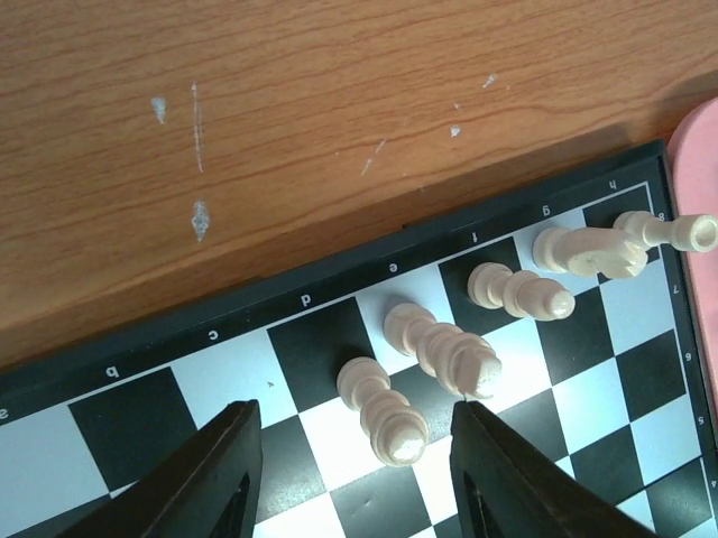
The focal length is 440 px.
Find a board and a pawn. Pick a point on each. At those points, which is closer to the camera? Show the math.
Board: at (604, 391), depth ≈ 17.8 cm
Pawn: at (397, 430), depth ≈ 10.6 cm
Comparison: 10.6 < 17.8
Answer: pawn
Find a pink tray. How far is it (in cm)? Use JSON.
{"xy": [693, 142], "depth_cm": 19.2}
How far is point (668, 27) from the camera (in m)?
0.188
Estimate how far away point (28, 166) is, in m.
0.137
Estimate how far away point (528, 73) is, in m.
0.174
